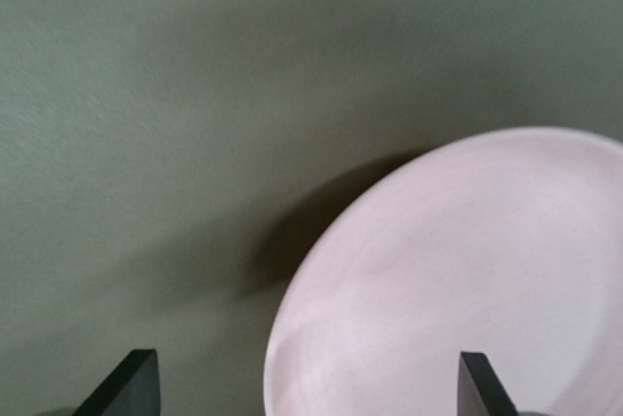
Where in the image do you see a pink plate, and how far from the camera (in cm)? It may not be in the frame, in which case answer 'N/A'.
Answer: (506, 303), 24.0 centimeters
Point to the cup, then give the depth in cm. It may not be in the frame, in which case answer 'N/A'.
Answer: N/A
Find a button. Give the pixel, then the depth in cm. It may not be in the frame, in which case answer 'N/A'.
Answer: N/A
